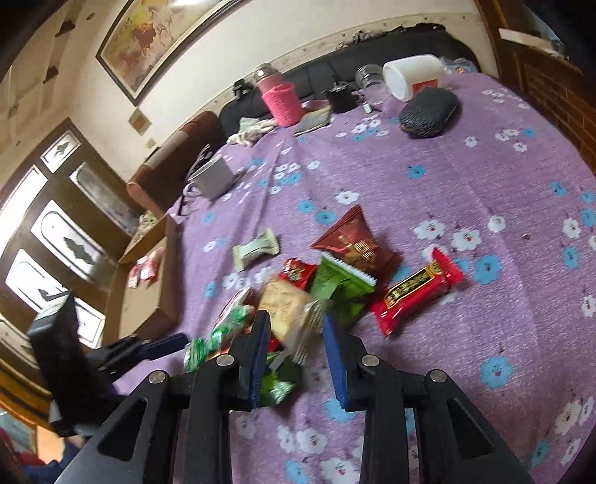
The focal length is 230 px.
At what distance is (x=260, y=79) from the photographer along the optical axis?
0.437m

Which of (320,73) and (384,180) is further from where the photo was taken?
(320,73)

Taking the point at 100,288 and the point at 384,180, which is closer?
the point at 384,180

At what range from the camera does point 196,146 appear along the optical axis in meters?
1.503

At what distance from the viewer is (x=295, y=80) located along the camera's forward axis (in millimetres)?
1133

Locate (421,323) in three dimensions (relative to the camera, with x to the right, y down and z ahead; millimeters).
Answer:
(87, 45, 134)

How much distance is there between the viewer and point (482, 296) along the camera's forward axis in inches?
4.66

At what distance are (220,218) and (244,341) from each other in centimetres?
32.0

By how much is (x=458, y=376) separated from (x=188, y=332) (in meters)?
0.273

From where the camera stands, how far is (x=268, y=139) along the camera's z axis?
52.1 centimetres

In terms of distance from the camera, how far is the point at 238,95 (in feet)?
4.419

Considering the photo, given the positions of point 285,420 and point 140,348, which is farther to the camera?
point 140,348

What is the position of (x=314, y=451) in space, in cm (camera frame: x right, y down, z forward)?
(1.4, 13.0, 11.2)

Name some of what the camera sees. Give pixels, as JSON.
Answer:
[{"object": "clear-wrapped tan biscuit bar", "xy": [289, 309]}]

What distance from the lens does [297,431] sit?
0.415 feet

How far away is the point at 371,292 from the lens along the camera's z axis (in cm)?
15.1

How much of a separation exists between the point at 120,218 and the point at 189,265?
3.262 meters

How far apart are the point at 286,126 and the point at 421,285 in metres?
0.536
